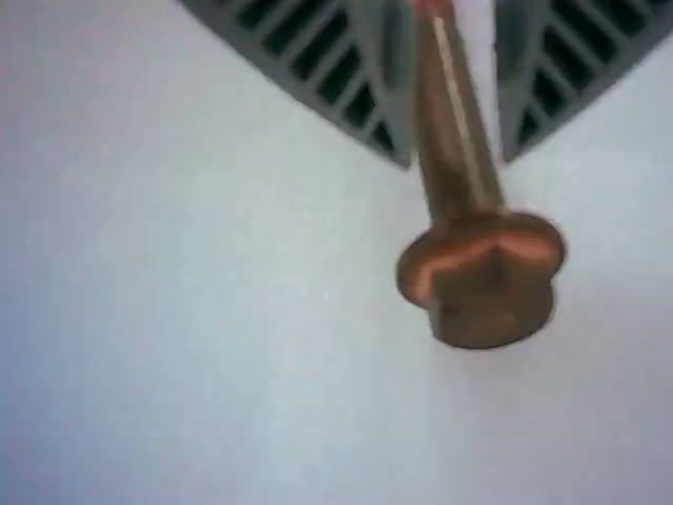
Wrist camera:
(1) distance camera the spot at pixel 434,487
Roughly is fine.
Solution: around 200 mm
